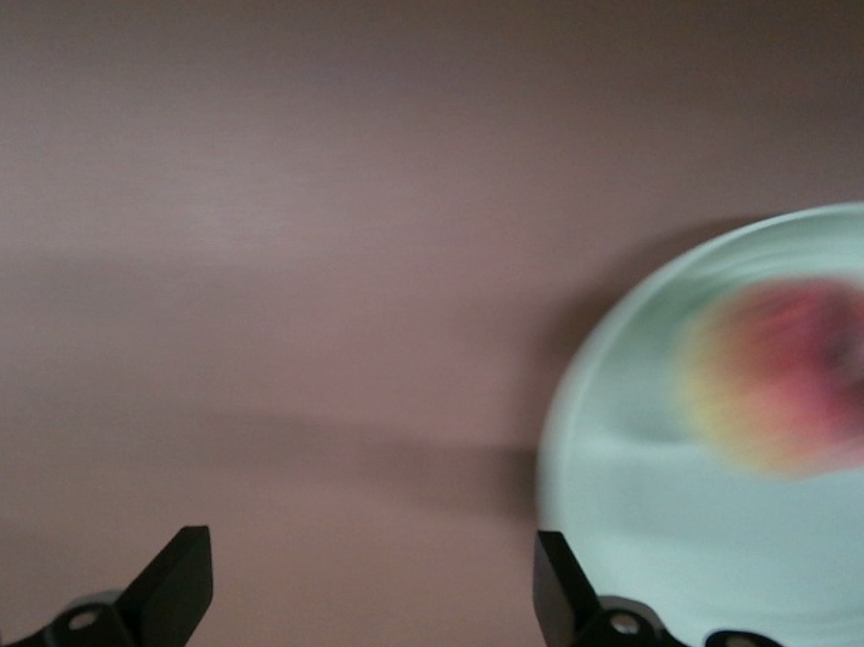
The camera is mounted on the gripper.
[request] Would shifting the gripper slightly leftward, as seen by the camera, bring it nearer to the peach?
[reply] No.
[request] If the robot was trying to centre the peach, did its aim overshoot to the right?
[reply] No.
